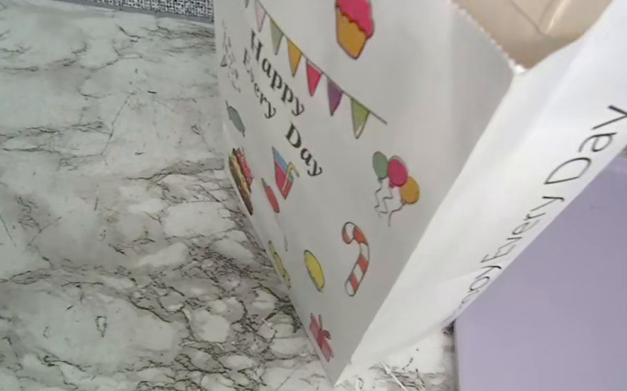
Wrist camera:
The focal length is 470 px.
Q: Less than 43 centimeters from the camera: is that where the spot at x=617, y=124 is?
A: yep
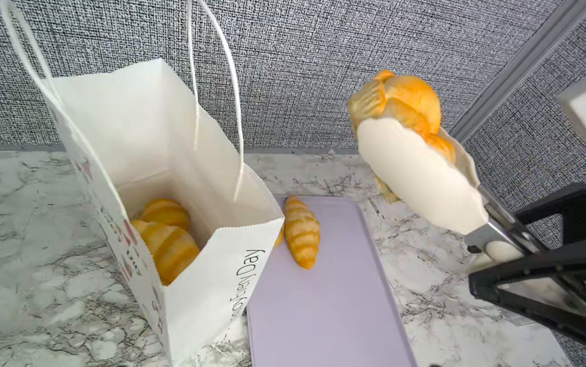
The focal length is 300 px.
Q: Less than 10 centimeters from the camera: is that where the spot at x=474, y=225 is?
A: nope
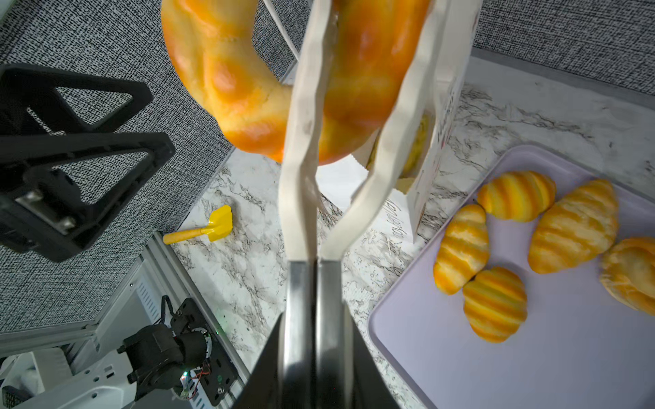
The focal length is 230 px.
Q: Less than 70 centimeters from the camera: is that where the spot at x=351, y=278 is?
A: yep
